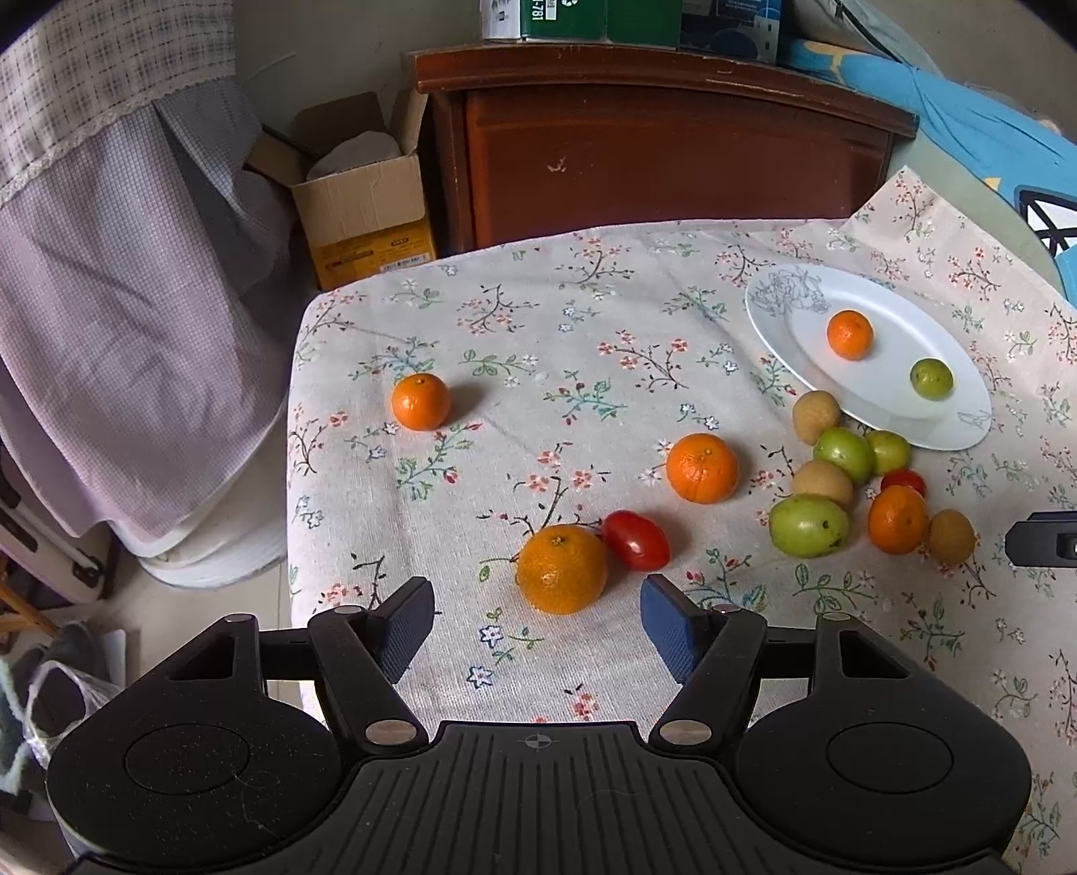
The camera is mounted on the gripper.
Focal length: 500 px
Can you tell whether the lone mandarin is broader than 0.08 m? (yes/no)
no
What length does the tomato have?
Approximately 0.031 m.
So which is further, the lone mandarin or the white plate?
I'd go with the white plate.
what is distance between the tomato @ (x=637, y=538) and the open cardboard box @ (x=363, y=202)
That's roughly 0.412 m.
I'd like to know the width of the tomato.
It measures about 0.020 m.
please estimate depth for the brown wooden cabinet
Looks like 0.338 m.
